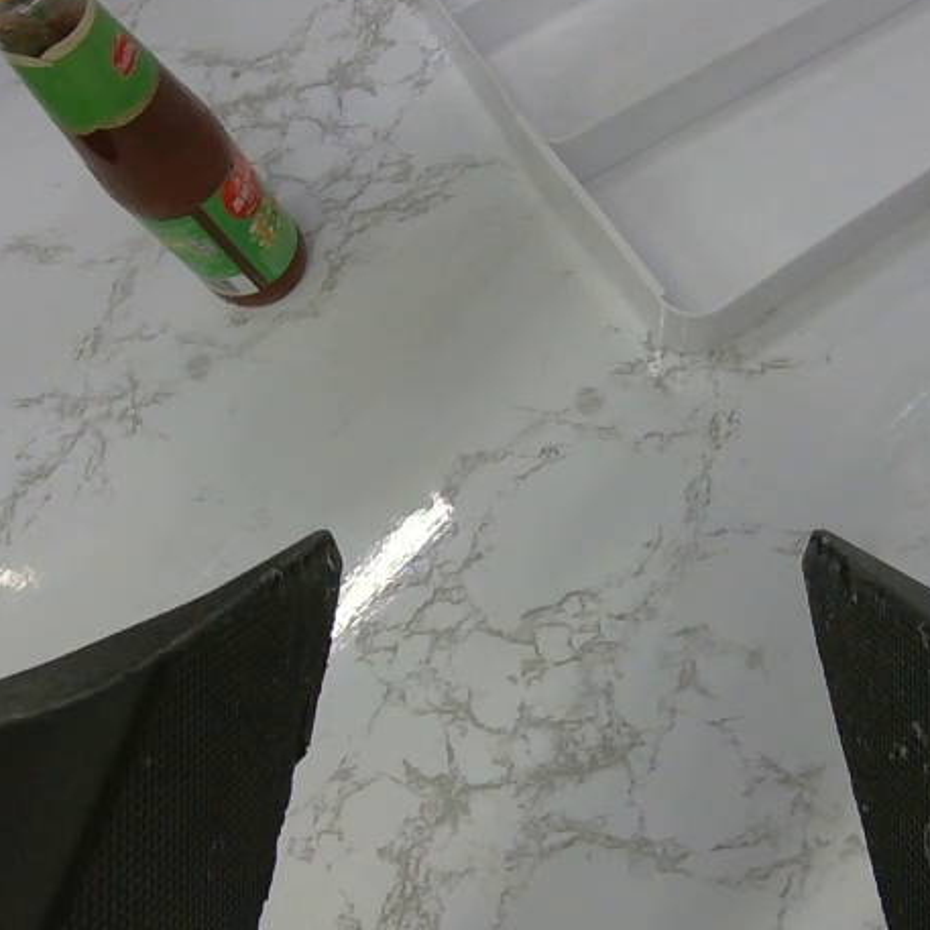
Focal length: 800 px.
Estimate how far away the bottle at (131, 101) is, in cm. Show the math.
Physical size ≈ 4.2 cm
Endpoints: (80, 152), (164, 69)
Size in pixels = √((164 − 80)² + (152 − 69)²) = 118 px
Depth = focal length × physical size / size in pixels = 800 × 4.2 / 118 = 28.5 cm
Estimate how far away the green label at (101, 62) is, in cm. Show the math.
Physical size ≈ 3.8 cm
Endpoints: (44, 107), (134, 37)
Size in pixels = √((134 − 44)² + (107 − 37)²) = 114 px
Depth = focal length × physical size / size in pixels = 800 × 3.8 / 114 = 26.7 cm
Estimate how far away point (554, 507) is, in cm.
35.5
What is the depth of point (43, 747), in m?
0.068
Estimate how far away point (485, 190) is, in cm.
40.7
